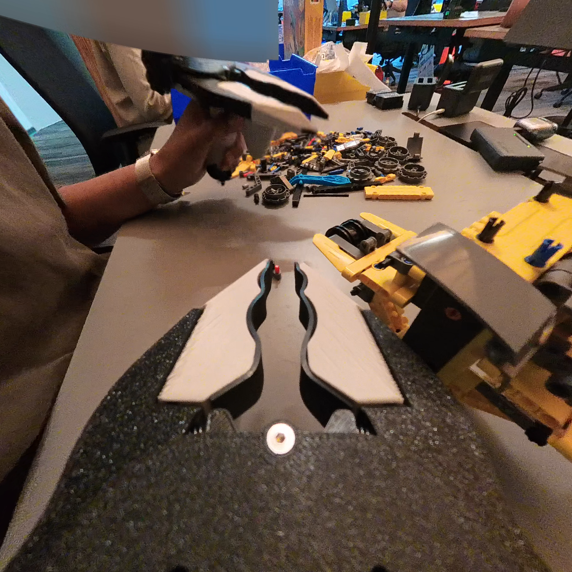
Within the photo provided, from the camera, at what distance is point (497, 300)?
0.07m

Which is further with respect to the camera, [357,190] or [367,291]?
[357,190]

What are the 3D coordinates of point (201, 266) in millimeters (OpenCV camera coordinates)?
(-94, -22, 267)

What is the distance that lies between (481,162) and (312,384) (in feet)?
1.63

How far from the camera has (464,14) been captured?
1962 millimetres

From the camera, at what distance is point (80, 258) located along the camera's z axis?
0.849 feet

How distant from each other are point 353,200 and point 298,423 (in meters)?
0.29

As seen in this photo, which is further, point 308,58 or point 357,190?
point 308,58

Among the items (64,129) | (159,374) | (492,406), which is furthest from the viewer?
(64,129)

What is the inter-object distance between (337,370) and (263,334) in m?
0.14

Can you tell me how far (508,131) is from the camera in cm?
41.2

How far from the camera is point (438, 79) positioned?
55.1 cm

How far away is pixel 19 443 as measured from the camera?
6.26 inches

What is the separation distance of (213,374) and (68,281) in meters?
0.25

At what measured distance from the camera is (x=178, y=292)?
24.4cm

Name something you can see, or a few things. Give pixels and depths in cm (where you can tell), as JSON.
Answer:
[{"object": "black box", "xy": [504, 151], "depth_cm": 36.1}, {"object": "small red pin", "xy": [276, 270]}, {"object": "yellow model truck", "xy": [464, 294], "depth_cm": 6.7}]

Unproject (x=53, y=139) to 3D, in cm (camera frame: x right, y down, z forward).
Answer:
(-290.4, -183.1, 300.1)

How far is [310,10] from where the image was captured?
72.1 cm
